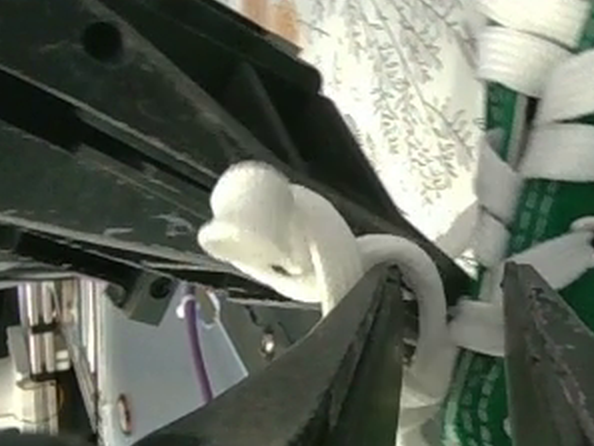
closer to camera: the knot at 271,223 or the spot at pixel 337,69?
the knot at 271,223
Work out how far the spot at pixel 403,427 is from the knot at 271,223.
4.4 centimetres
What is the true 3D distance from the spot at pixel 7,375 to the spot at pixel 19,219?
135.9 centimetres
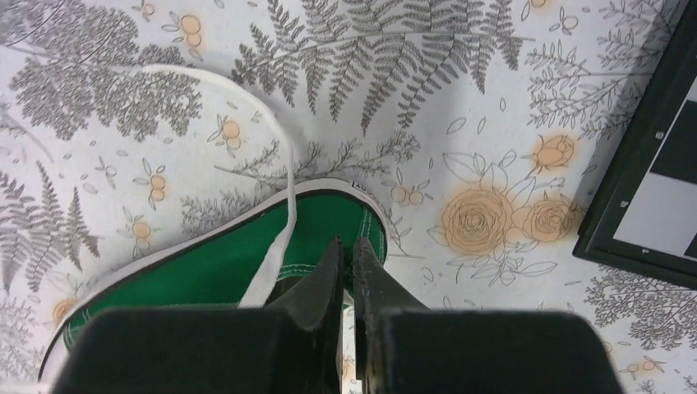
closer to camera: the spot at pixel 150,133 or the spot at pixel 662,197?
the spot at pixel 662,197
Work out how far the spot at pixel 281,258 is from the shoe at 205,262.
5.0 centimetres
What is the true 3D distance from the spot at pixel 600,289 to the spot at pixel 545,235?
5.0 centimetres
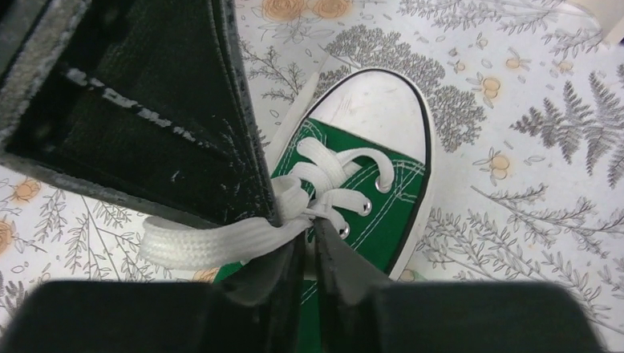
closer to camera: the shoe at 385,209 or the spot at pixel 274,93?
the shoe at 385,209
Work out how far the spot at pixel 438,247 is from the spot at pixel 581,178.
9.7 centimetres
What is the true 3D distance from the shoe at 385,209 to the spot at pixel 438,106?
10.1 centimetres
